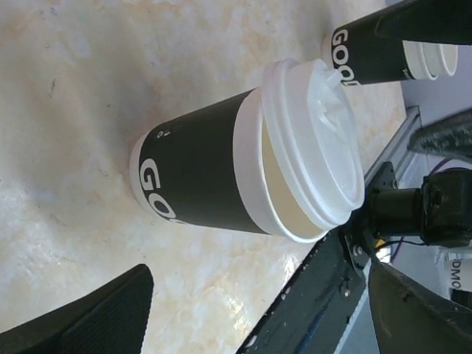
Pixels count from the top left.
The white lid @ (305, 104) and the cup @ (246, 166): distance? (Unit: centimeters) approx. 3.8 cm
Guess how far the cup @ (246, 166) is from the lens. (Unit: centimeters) approx. 18.6 cm
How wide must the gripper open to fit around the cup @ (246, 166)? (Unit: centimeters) approx. 8.0 cm
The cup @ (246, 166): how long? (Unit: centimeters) approx. 12.3 cm
